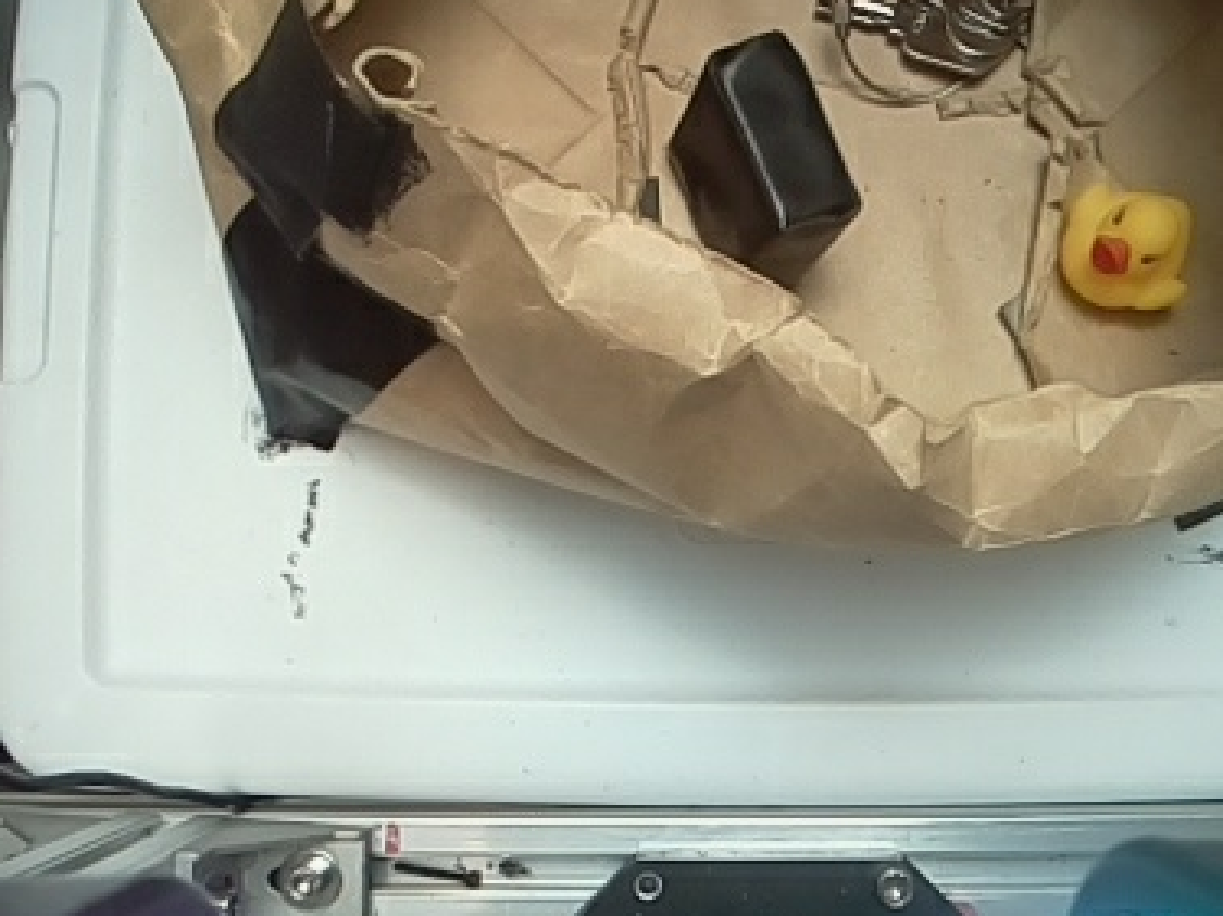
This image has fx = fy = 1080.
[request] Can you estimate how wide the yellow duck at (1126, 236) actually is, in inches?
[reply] About 1.2 in.
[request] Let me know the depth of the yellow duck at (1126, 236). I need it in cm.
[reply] About 25.8 cm.
